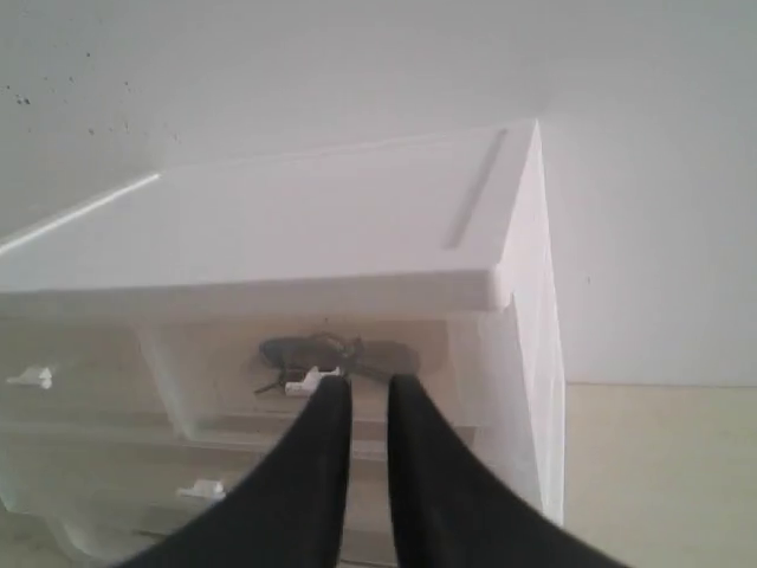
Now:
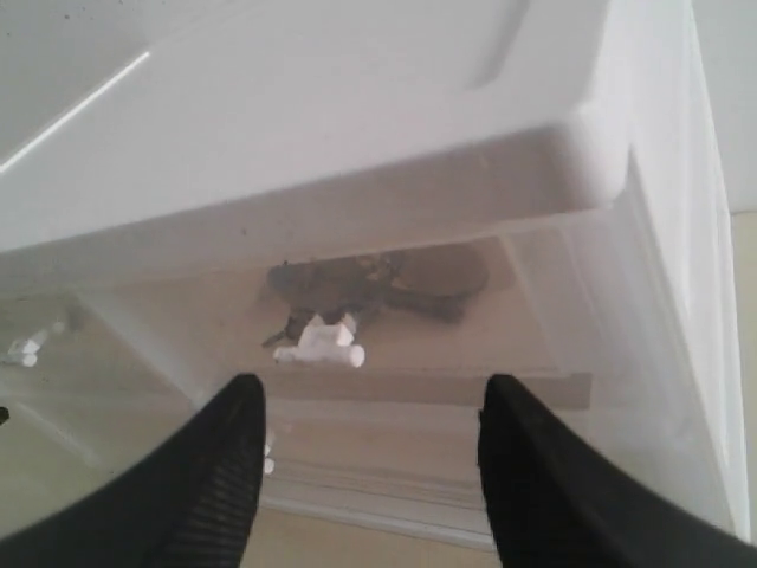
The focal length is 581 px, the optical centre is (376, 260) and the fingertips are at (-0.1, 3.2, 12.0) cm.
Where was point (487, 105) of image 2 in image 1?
[453, 258]
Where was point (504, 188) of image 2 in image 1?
[458, 293]
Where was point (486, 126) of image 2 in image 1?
[454, 265]
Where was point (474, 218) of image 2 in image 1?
[441, 304]
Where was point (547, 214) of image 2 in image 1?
[474, 310]
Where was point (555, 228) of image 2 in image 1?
[475, 319]
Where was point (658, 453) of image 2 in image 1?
[507, 468]
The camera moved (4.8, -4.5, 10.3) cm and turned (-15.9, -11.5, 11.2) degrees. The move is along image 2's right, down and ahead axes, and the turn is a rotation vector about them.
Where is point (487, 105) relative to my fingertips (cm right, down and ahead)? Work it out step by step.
Same point in image 1: (453, 258)
Lens distortion: small
Corrected for the turn = (453, 258) rotated by (15.9, 11.5, -11.2) degrees = (564, 60)
Parallax in x = 564 - 487 = 77 px
Pixels from centre = 564 - 376 = 188 px
Depth = (focal length * move right - pixels from centre * move ahead) / parallax = (581 * 4.8 - 188 * 10.3) / 77 = (2788.8 - 1936.4) / 77 = 852.4 / 77 = 11.1 cm
Right of the camera = (x - centre x) * depth / focal length = (487 - 376) * 11.1 / 581 = 2.1 cm
Down from the camera = (y - centre y) * depth / focal length = (105 - 260) * 11.1 / 581 = -3.0 cm
From the fingertips = (right, down, depth) - fingertips = (2.1, -3.0, 11.1) - (-0.1, 3.2, 12.0) = (2.2, -6.2, -0.9) cm
If I closed now, would that point be between the fingertips? no
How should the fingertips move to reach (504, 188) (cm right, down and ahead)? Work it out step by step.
Same point in image 1: (458, 293)
Lens distortion: small
Corrected for the turn = (458, 293) rotated by (15.9, 11.5, -11.2) degrees = (575, 97)
Parallax in y = 97 - 188 = -91 px
Pixels from centre = 97 - 260 = -163 px
Depth = (focal length * move down - pixels from centre * move ahead) / parallax = (581 * (-4.5) - (-163) * 10.3) / (-91) = (-2614.5 - (-1678.9)) / (-91) = -935.6 / (-91) = 10.3 cm
Right of the camera = (x - centre x) * depth / focal length = (504 - 376) * 10.3 / 581 = 2.3 cm
Down from the camera = (y - centre y) * depth / focal length = (188 - 260) * 10.3 / 581 = -1.3 cm
From the fingertips = (right, down, depth) - fingertips = (2.3, -1.3, 10.3) - (-0.1, 3.2, 12.0) = (2.4, -4.5, -1.7) cm
If I closed now, would that point be between the fingertips? no
